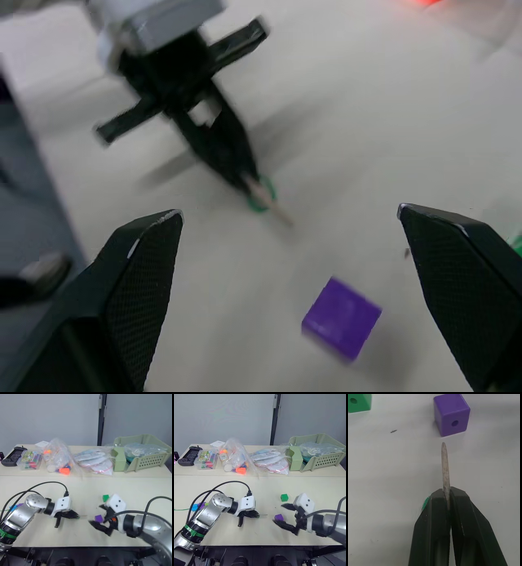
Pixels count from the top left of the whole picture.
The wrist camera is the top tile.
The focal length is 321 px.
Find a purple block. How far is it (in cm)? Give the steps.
Location: (341, 318)
Opposite edges: (326, 344), (359, 293)
Span in pixels = sqrt((359 - 326)**2 + (344 - 293)**2) = 61 px
Actual span ~ 2.8 cm
Distance = focal length * actual span / span in pixels = 321 * 2.8 / 61 = 14.7 cm
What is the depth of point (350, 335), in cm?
14.6
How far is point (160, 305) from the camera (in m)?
0.081
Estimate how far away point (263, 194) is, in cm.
20.9
